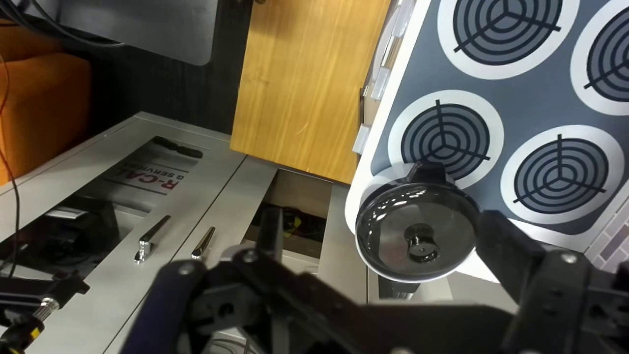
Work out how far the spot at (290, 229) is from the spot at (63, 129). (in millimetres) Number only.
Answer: 717
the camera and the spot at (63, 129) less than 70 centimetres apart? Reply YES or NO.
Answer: NO.
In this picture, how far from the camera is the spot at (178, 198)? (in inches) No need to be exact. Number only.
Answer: 37
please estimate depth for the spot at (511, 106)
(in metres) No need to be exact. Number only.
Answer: 0.36
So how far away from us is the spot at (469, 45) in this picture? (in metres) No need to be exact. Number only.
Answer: 0.34
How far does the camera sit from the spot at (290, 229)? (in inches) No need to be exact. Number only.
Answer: 47
